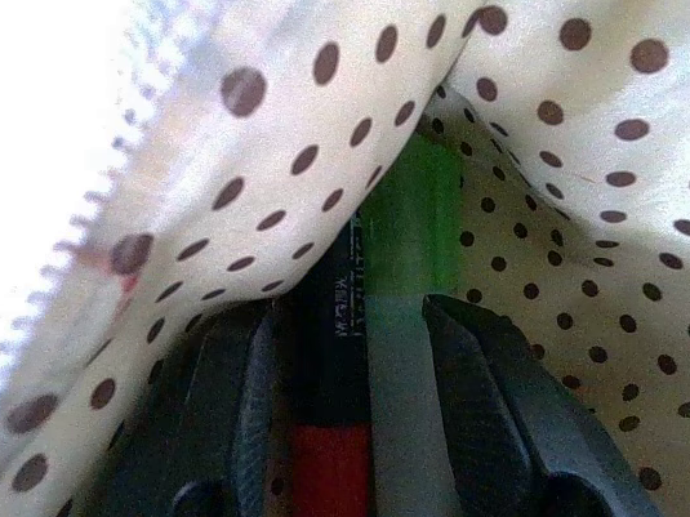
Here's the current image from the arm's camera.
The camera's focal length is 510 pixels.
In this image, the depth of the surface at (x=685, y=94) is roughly 2.9 inches.
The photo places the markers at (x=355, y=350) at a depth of 4.1 inches.
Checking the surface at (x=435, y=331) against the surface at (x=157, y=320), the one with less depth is the surface at (x=157, y=320).
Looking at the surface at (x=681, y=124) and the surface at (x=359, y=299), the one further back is the surface at (x=359, y=299).
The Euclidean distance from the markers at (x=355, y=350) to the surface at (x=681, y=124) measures 2.6 inches.
